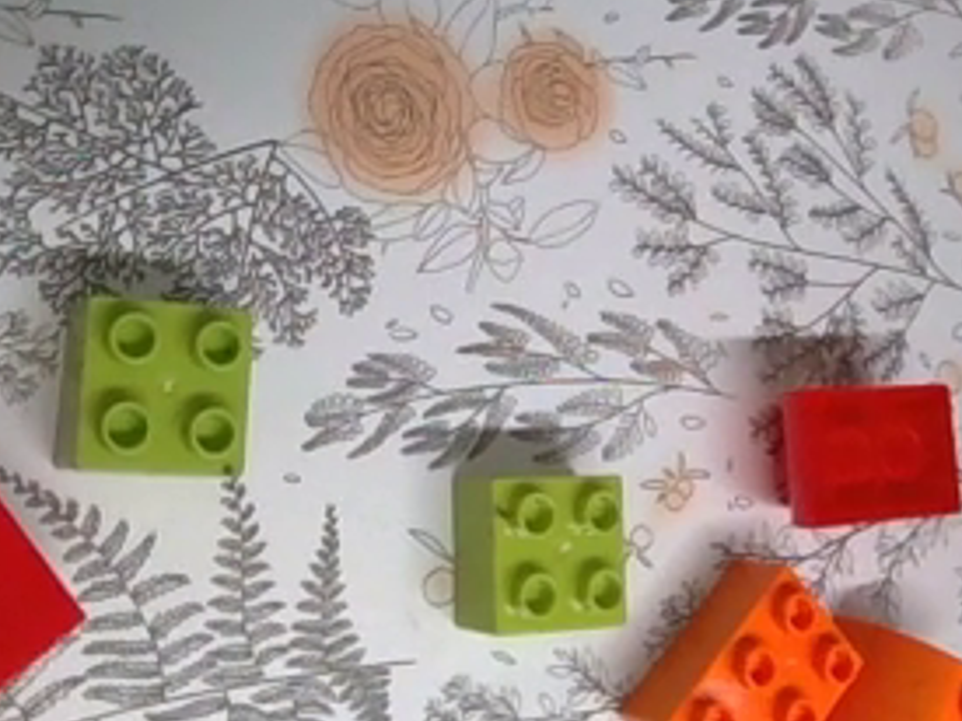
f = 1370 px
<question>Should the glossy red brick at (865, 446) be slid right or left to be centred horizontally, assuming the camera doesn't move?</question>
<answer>left</answer>
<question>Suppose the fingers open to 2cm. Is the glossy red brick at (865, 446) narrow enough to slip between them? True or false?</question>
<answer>false</answer>
